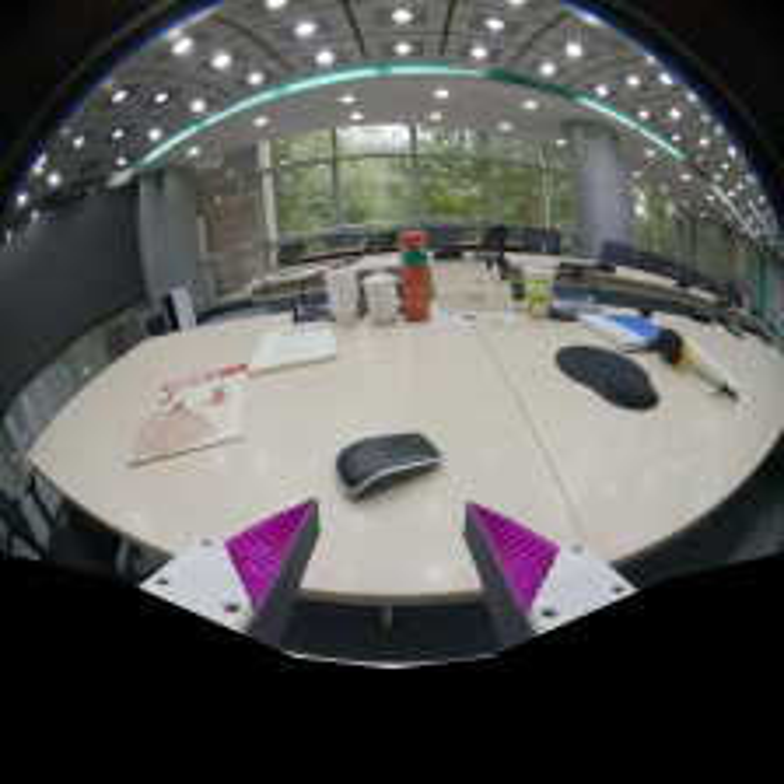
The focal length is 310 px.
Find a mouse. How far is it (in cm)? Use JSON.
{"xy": [365, 467], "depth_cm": 28.8}
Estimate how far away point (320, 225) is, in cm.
476.4
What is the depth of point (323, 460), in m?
0.34
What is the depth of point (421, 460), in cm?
29.8
